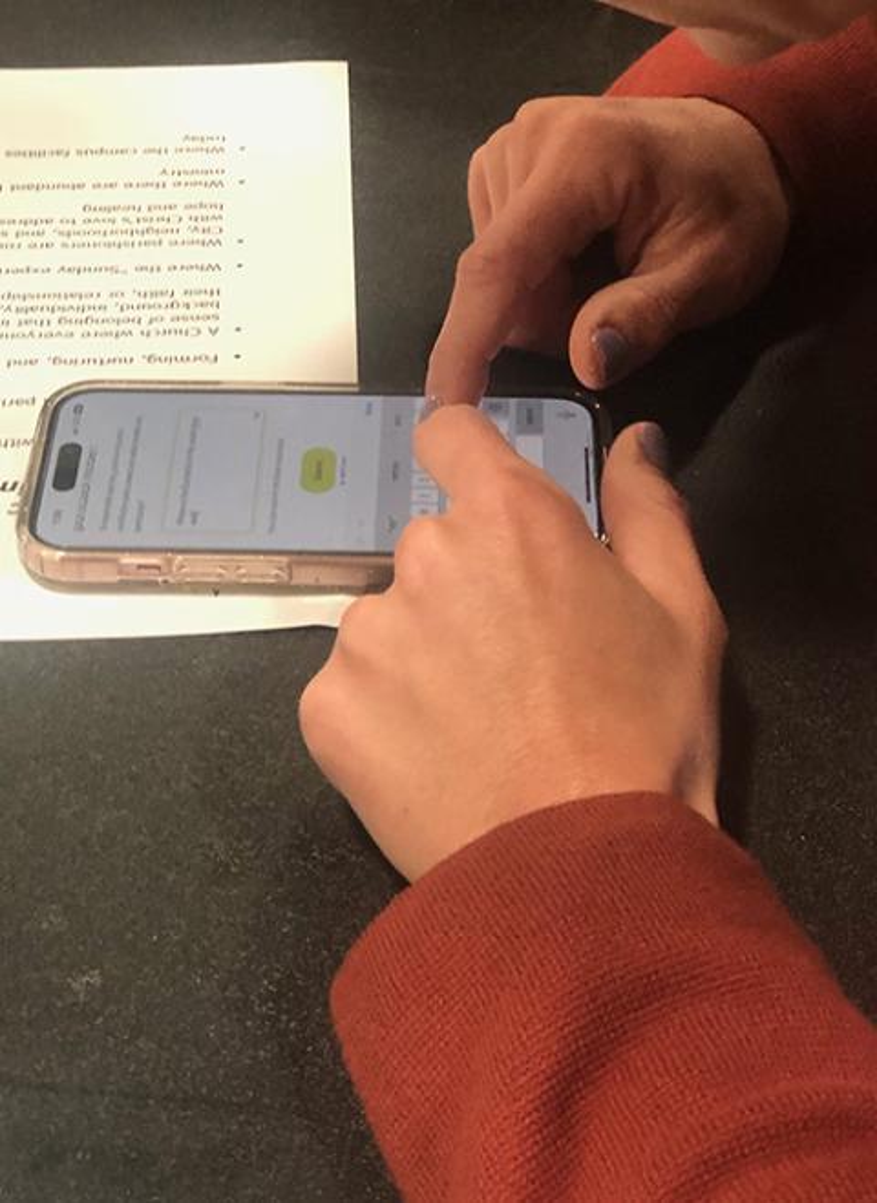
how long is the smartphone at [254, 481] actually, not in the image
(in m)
0.150 m.

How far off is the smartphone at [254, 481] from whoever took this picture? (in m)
0.508 m.

